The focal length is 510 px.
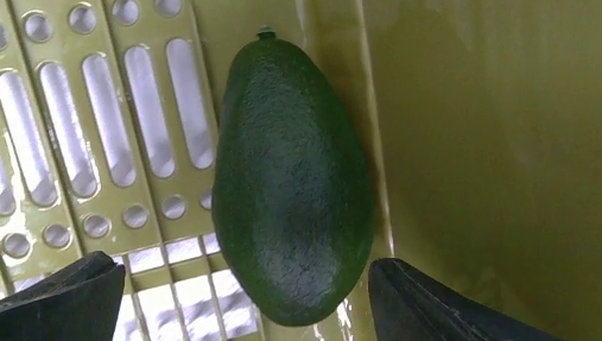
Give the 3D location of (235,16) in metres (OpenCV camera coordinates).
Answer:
(-0.026, -0.059, 0.200)

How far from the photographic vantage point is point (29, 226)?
0.190 m

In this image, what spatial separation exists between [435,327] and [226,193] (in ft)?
0.292

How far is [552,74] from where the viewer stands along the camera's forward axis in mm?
108

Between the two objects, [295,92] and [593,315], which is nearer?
[593,315]

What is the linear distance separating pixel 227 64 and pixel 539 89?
12.2 centimetres

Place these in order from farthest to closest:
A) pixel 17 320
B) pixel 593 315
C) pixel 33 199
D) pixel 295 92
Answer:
pixel 33 199 > pixel 295 92 > pixel 593 315 > pixel 17 320

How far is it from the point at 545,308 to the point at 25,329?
0.364ft

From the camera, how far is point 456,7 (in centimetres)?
13.2

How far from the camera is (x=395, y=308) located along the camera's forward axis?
4.96 inches

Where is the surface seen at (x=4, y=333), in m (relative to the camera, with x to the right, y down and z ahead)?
(-0.050, 0.027, 0.080)

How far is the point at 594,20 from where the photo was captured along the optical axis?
0.321 ft

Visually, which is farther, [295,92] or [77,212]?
[77,212]

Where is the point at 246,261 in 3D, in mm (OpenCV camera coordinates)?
(-18, 30, 166)

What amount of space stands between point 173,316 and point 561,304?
15.0 cm

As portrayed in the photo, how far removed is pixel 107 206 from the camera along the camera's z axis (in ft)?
0.645

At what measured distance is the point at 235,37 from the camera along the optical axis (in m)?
0.201

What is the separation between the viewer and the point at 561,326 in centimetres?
11.7

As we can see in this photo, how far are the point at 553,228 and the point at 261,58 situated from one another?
0.101 metres

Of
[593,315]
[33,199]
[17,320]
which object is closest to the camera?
[17,320]

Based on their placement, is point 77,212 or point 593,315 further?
point 77,212

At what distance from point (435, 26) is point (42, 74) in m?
0.137

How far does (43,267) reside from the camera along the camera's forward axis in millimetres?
195
